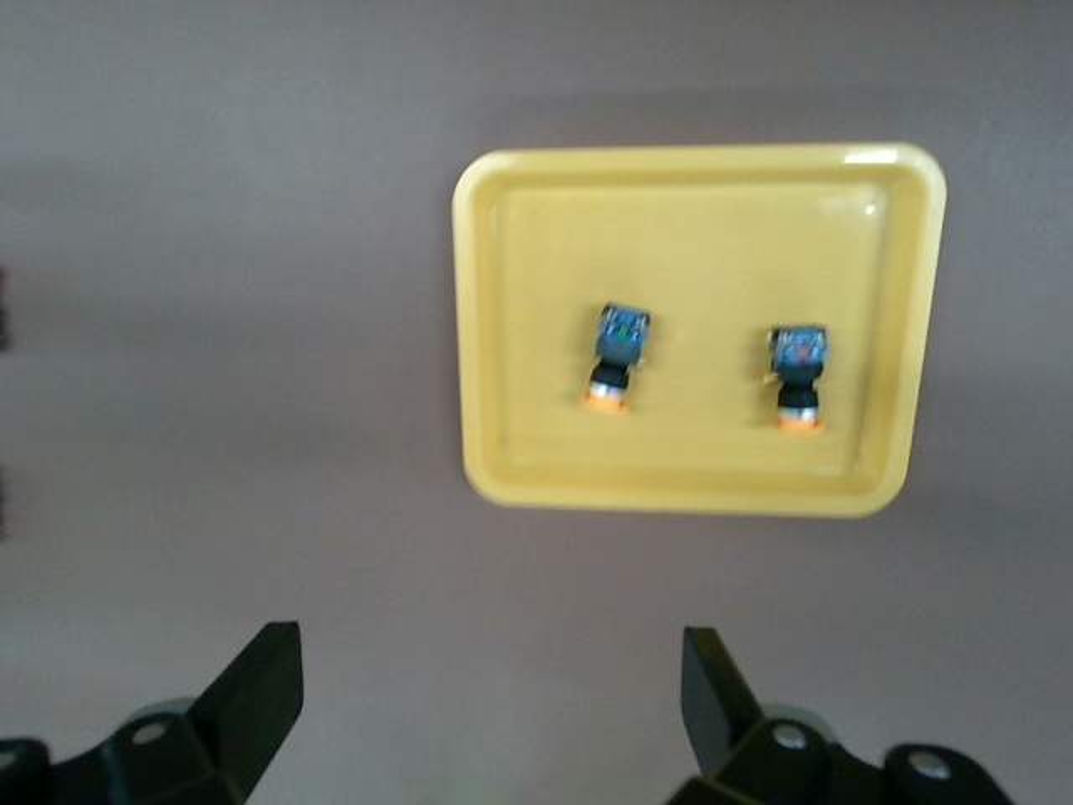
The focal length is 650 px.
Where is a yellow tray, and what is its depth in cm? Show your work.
Pixel: (696, 492)
Endpoints: (458, 330), (927, 330)
Apparent size = 927 - 458 = 469 px
Real size ≈ 33.6 cm
Distance = focal length * real size / apparent size = 650 * 33.6 / 469 = 46.6 cm
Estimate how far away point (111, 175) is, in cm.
51.1
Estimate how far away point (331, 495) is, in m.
0.562
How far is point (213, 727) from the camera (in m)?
0.112
